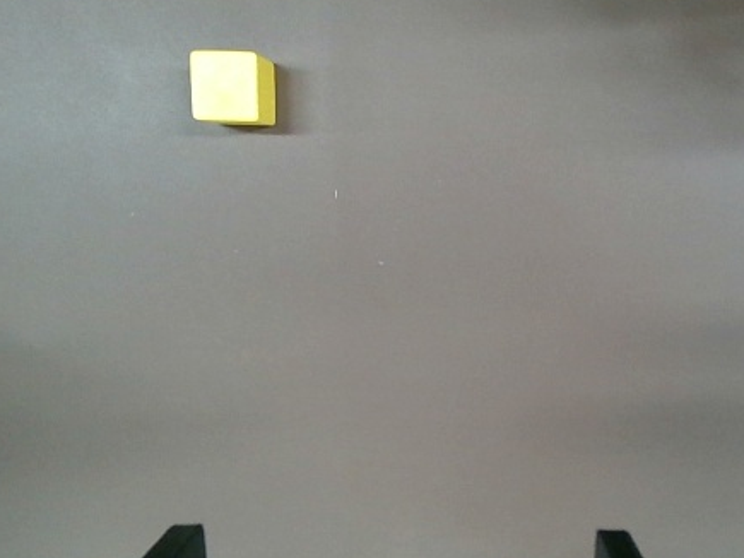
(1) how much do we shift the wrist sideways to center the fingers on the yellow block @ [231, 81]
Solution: About 14.7 cm to the left.
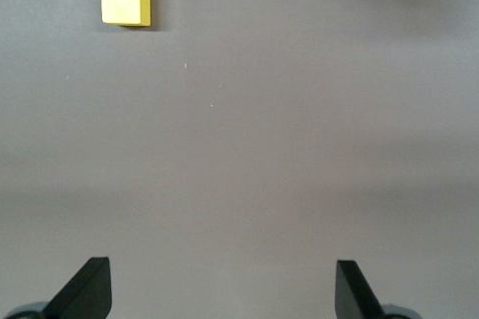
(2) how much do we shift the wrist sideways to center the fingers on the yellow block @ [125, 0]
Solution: About 14.7 cm to the left.
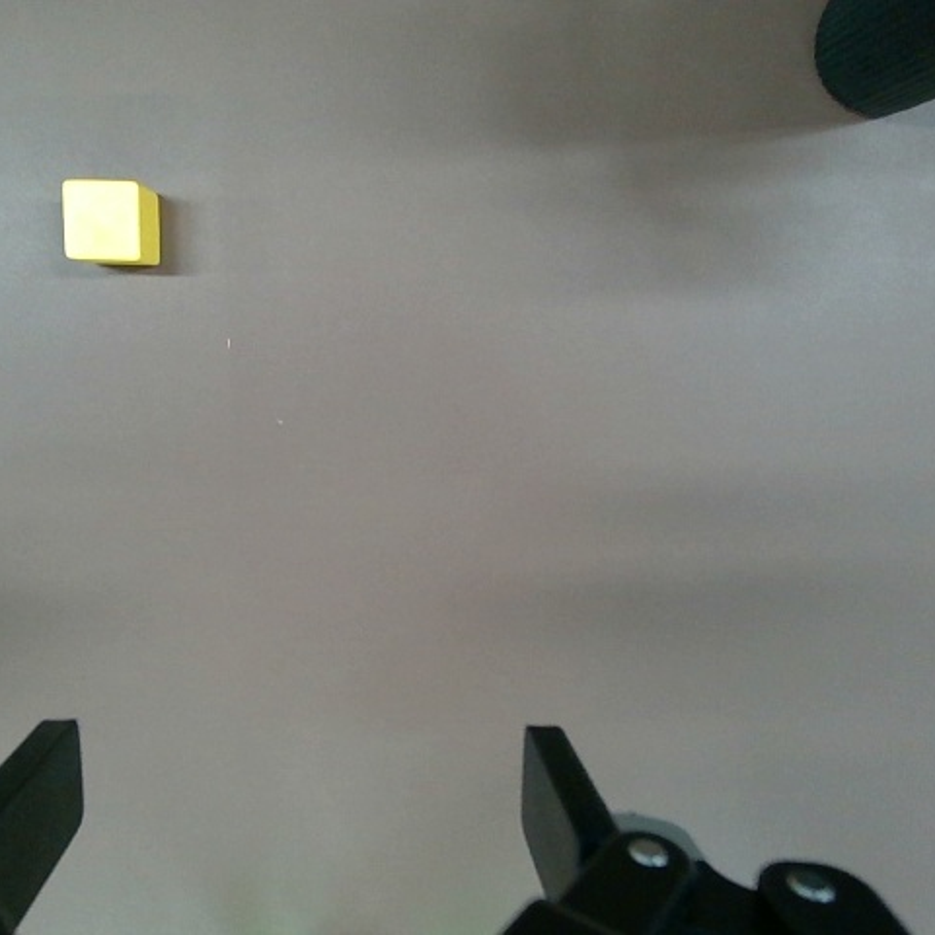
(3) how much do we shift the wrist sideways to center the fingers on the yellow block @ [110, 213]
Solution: About 14.7 cm to the left.
